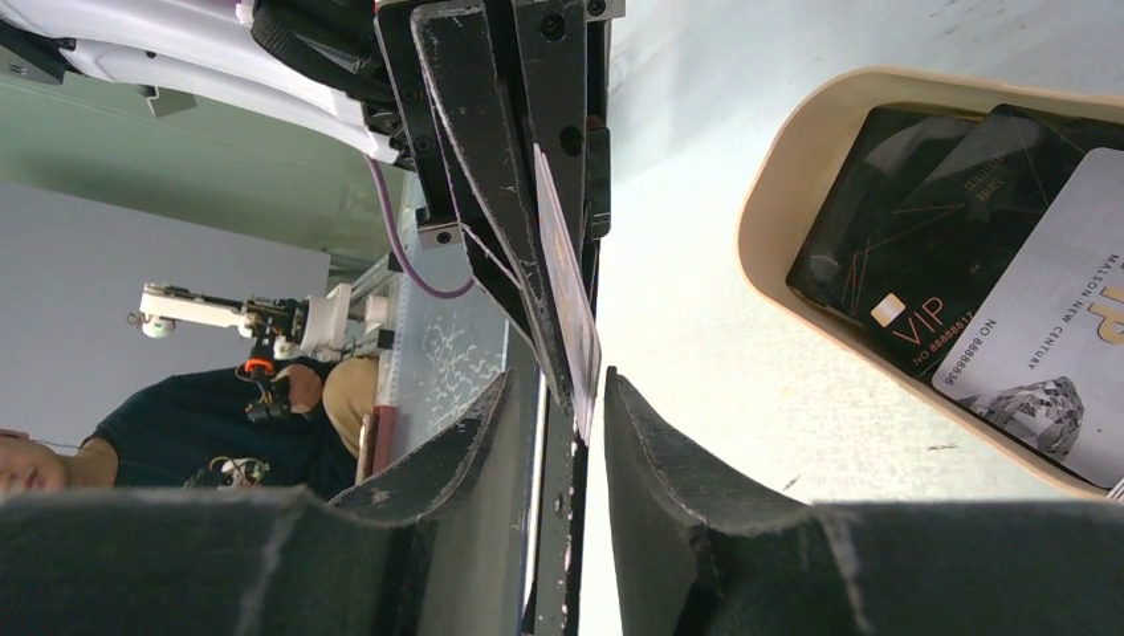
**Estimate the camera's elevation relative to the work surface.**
Approximately 0.247 metres.

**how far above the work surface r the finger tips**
Approximately 0.166 metres.

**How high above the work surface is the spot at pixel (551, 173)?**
Approximately 0.164 metres.

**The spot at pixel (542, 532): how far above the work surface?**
Approximately 0.000 metres.

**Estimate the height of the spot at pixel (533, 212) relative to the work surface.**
Approximately 0.165 metres.

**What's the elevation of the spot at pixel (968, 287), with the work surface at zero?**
Approximately 0.033 metres.

